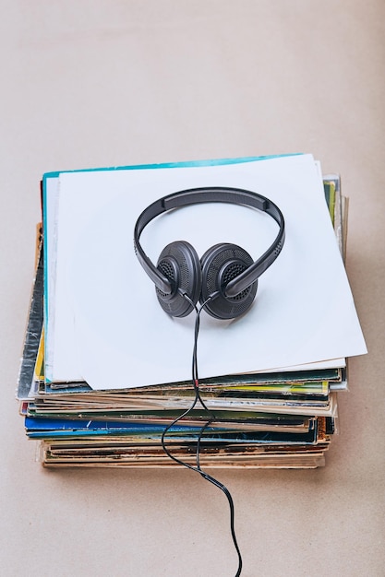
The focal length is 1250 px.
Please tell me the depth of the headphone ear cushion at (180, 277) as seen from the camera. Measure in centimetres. Estimated at 121.5 centimetres.
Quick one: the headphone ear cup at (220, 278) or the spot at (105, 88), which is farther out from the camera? The spot at (105, 88) is the more distant one.
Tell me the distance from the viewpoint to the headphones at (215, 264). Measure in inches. Its depth is about 47.9 inches.
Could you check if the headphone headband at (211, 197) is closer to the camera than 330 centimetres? yes
